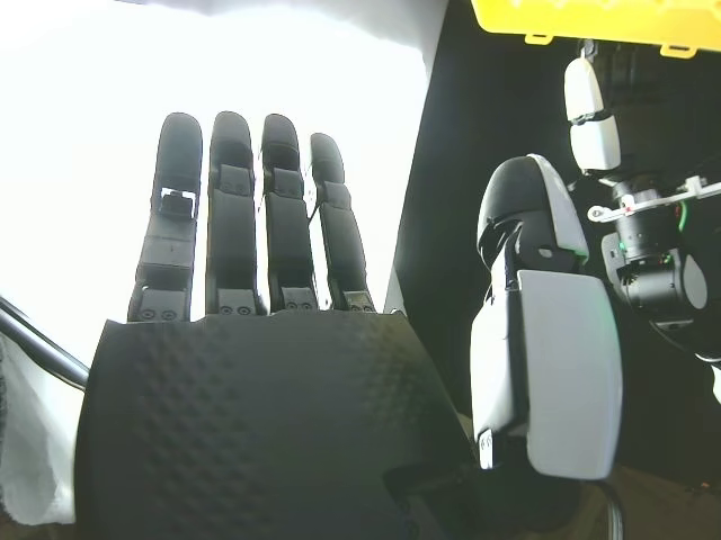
Q1. Guess how far the spot at pixel 16,92 is from the lens. (Unit: millimeters) Number only.
A1. 285

Q2. What is the distance between the camera and the spot at pixel 83,137 (millimeters)? Number only.
A2. 329

Q3. Distance of the spot at pixel 15,449 relative to the spot at pixel 83,137 (millimeters)? Number only.
A3. 338

